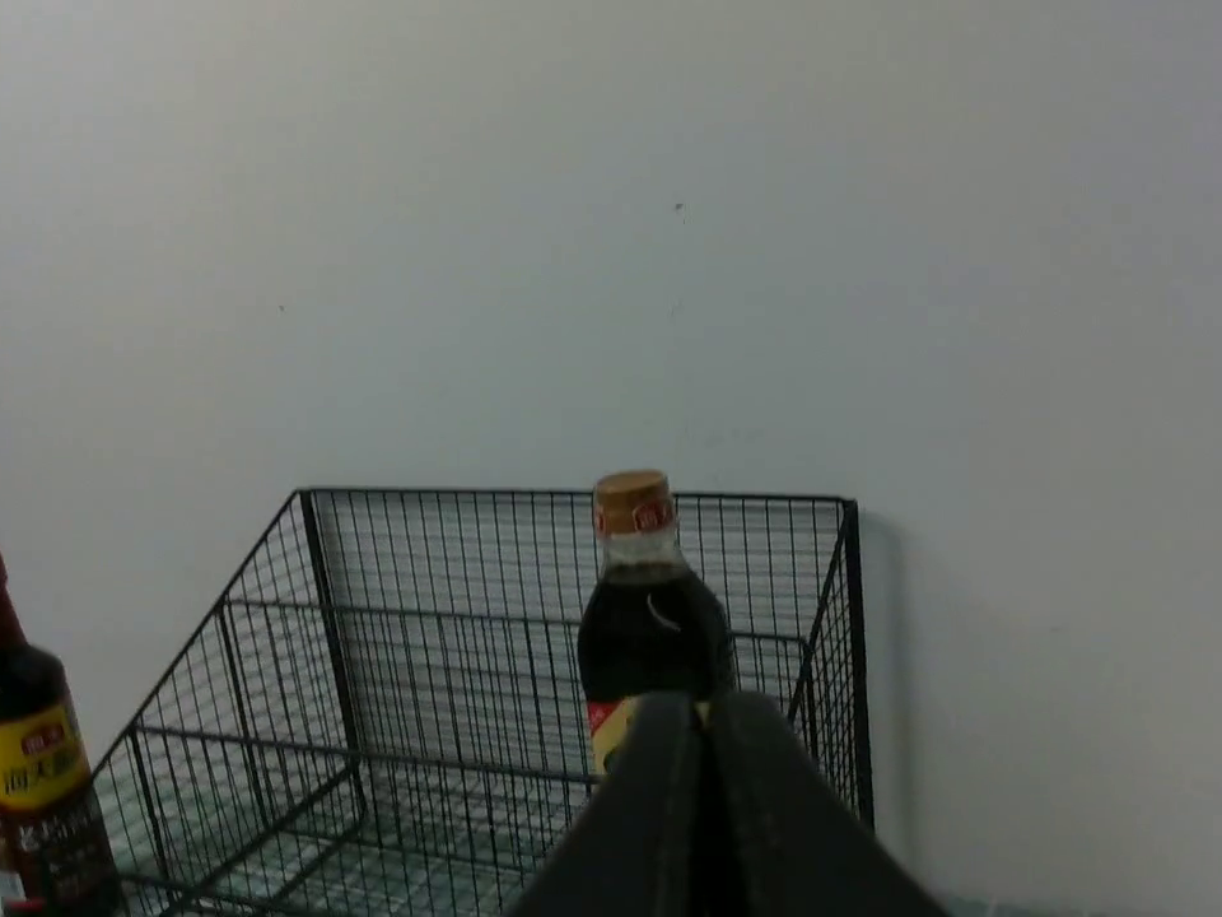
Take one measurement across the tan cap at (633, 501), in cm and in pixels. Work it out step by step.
Real span ≈ 3.1 cm
Endpoints: (595, 506), (671, 497)
Span in the image = √((671 - 595)² + (506 - 497)²) = 77 px
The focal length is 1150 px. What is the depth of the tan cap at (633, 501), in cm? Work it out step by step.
Distance from the camera = focal length × real span / span in the image = 1150 × 3.1 / 77 = 46.3 cm
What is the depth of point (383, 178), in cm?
63.6
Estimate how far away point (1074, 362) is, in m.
0.53
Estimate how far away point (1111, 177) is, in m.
0.50
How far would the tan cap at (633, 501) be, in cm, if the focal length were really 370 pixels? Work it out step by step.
Distance from the camera = focal length × real span / span in the image = 370 × 3.1 / 77 = 14.9 cm
